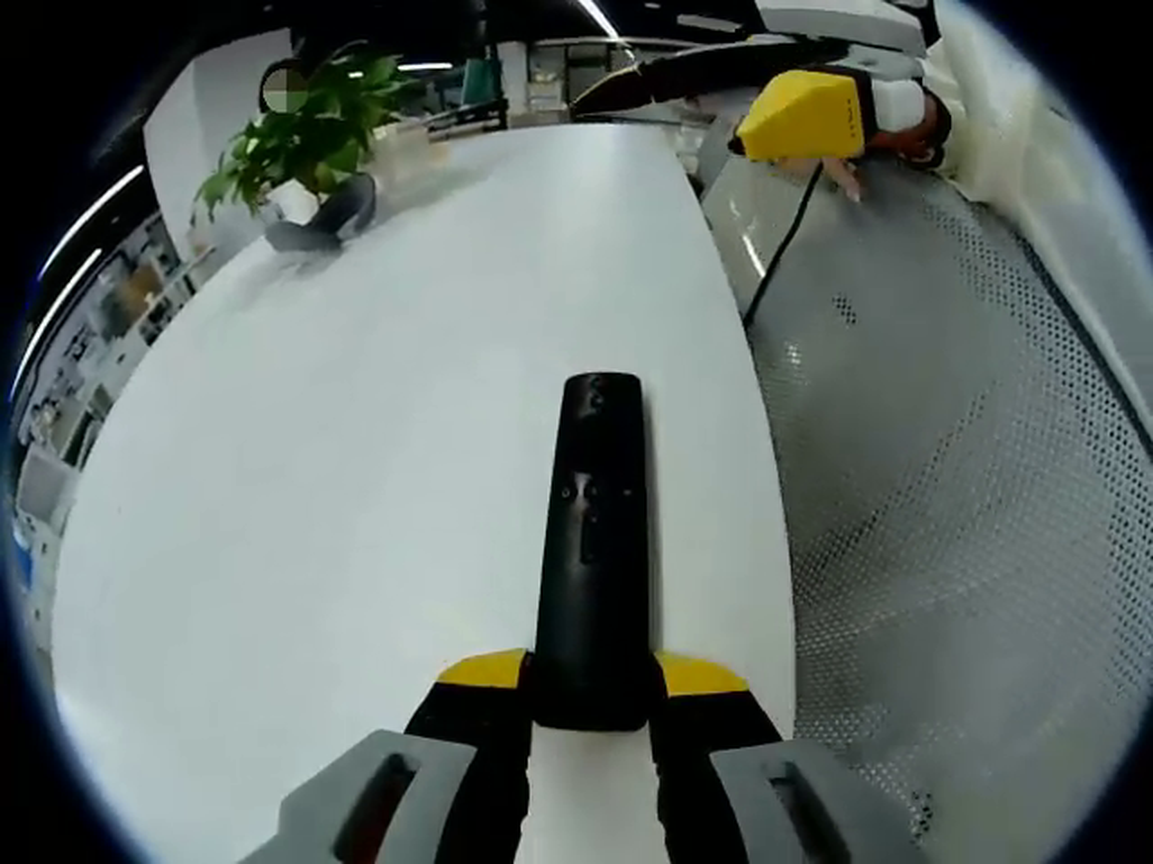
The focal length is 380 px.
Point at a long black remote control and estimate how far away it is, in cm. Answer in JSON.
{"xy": [595, 674], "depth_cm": 10.1}
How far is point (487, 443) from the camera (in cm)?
17.8
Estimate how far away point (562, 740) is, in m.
0.11
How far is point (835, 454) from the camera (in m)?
0.16
